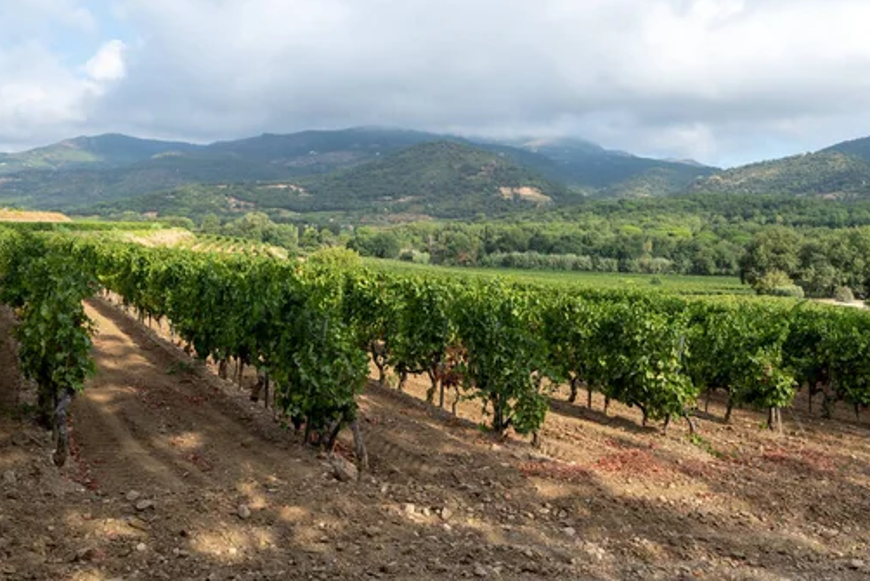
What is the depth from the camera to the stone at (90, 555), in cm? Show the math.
Opposite edges: (73, 558), (104, 554)
Actual span parallel to the image plane: about 36.4 cm
Span in the image = sqrt((104 - 73)^2 + (558 - 554)^2) = 31 px
Focal length: about 640 px
Distance = focal length * actual span / span in the image = 640 * 36.4 / 31 = 751.5 cm
